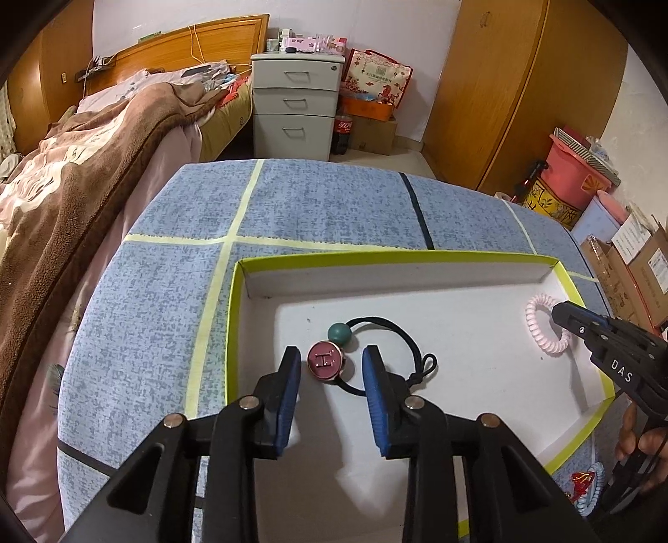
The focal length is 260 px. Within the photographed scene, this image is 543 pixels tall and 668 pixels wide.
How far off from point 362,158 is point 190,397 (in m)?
1.462

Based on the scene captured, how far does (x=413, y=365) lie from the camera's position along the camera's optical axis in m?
0.137

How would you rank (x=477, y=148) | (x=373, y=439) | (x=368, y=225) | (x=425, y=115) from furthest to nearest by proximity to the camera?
(x=425, y=115) → (x=477, y=148) → (x=368, y=225) → (x=373, y=439)

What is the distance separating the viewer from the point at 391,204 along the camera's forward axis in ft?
0.731

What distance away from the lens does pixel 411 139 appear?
145.8cm

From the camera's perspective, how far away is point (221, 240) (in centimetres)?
17.5

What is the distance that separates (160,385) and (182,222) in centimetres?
13.1

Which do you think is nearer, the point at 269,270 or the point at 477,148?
the point at 269,270

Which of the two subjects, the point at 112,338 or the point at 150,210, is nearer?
the point at 112,338

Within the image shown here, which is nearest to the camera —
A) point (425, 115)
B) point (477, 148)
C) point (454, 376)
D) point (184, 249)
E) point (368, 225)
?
point (454, 376)

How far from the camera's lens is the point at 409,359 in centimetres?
13.9

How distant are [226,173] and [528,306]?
307 mm

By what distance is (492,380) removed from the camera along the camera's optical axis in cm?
13.4

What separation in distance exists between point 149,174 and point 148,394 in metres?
0.484

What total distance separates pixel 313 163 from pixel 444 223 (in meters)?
0.147

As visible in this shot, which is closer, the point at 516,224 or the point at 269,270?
the point at 269,270

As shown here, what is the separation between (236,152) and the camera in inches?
44.84

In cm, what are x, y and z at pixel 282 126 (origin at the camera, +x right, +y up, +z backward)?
(-22.4, 75.2, -101.9)

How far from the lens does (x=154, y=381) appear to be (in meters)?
0.110

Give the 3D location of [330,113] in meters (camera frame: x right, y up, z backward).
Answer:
(0.004, 0.795, -0.980)

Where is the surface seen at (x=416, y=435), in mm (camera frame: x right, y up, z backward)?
(26, -44, -64)

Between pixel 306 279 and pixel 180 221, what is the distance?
0.414 feet

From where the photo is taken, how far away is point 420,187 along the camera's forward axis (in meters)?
0.249
